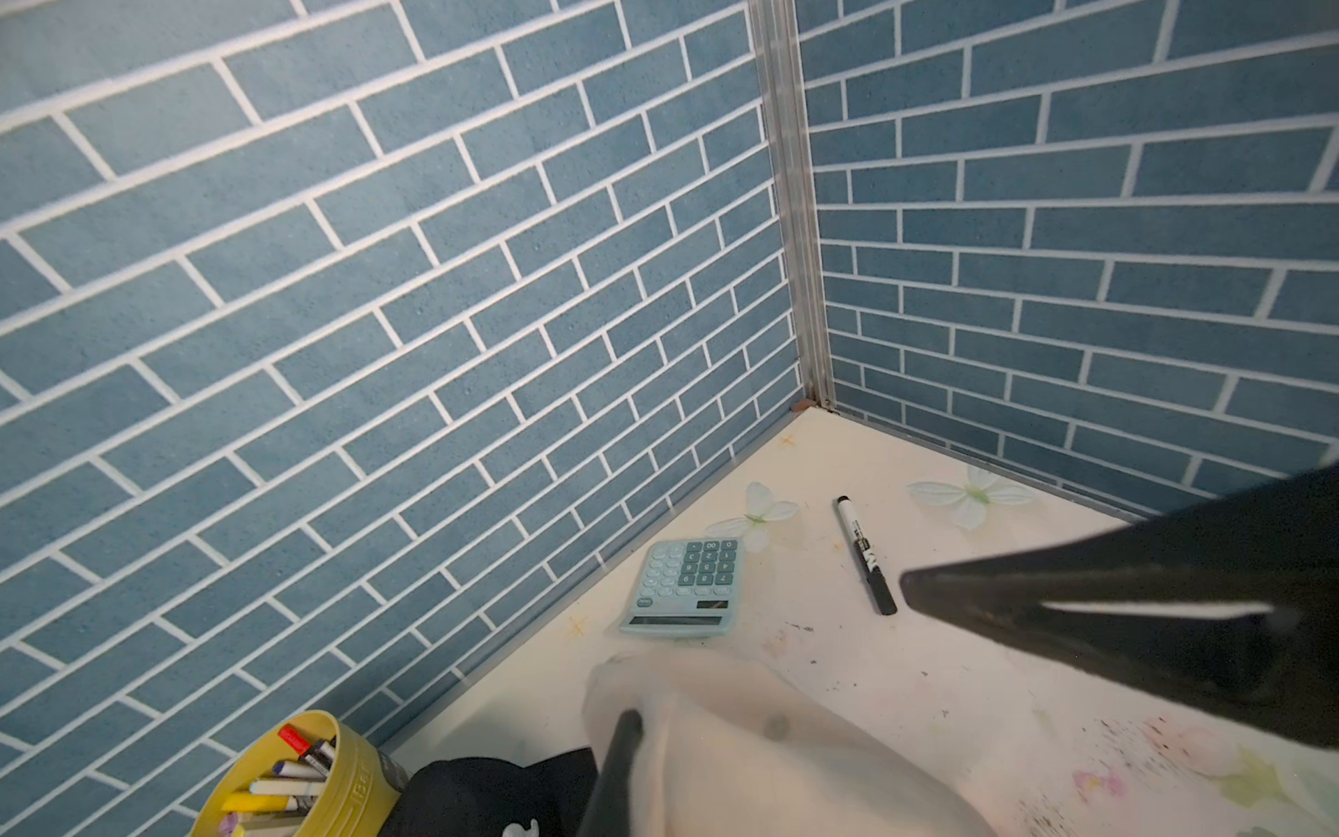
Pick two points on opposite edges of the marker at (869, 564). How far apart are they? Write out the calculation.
Actual size: about 13.6 cm
Edge pixels: (841, 496), (890, 614)
Apparent size = sqrt((890 - 841)^2 + (614 - 496)^2) = 128 px
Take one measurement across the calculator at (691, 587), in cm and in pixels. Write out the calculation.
Actual size: about 11.6 cm
Edge pixels: (637, 587), (738, 587)
Apparent size = 738 - 637 = 101 px
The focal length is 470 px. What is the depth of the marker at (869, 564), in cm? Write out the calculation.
Depth = focal length * actual size / apparent size = 470 * 13.6 / 128 = 49.9 cm
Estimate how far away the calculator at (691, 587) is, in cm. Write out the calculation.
Depth = focal length * actual size / apparent size = 470 * 11.6 / 101 = 54.0 cm
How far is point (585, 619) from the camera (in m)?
0.558
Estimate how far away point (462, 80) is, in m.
0.391
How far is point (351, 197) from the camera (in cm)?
37.6
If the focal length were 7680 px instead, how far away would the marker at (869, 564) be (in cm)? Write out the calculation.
Depth = focal length * actual size / apparent size = 7680 * 13.6 / 128 = 816.0 cm
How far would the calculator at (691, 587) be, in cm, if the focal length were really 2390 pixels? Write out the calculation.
Depth = focal length * actual size / apparent size = 2390 * 11.6 / 101 = 274.5 cm
